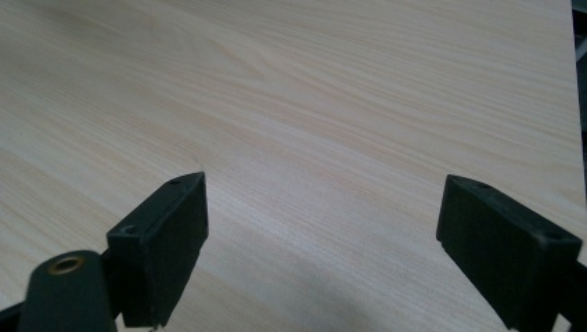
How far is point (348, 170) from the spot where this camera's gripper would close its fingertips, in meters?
0.07

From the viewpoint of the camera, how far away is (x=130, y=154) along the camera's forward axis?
174 millimetres

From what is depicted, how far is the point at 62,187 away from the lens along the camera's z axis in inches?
6.27

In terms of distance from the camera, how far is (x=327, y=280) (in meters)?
0.14

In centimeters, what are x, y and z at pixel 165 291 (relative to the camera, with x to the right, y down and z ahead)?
(-3.0, 3.0, 7.2)

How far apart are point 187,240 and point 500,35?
328 mm

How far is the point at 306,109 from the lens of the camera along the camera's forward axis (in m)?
0.20

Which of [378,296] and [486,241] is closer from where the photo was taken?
[486,241]

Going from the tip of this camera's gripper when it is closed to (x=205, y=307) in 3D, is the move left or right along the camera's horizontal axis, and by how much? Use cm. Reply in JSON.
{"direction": "left", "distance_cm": 4.6}

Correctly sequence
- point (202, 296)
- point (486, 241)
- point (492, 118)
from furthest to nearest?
point (492, 118)
point (202, 296)
point (486, 241)

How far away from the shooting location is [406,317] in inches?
5.15

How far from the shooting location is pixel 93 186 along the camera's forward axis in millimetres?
161

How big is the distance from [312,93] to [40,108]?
0.581 ft

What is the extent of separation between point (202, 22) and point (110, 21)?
7.7cm

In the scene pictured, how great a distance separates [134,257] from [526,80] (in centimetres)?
29.5

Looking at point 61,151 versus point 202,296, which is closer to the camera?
point 202,296

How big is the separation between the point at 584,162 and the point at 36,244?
314mm

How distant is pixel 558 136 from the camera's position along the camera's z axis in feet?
0.67

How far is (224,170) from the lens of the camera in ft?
0.56

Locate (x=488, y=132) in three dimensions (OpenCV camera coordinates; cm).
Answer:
(13.2, -2.3, 20.2)

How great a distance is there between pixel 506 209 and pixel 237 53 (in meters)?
0.22

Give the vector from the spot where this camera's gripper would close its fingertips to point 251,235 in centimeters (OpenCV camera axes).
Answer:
(-2.9, 2.8, 3.7)

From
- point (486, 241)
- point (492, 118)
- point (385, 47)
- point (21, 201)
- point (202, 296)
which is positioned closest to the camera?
point (486, 241)

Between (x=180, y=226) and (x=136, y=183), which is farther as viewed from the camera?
(x=136, y=183)

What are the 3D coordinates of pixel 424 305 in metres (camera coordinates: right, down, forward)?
(0.059, 0.063, 0.134)

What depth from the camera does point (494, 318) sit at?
0.13 metres

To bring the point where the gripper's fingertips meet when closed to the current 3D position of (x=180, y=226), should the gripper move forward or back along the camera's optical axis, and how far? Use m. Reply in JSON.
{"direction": "back", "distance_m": 0.034}
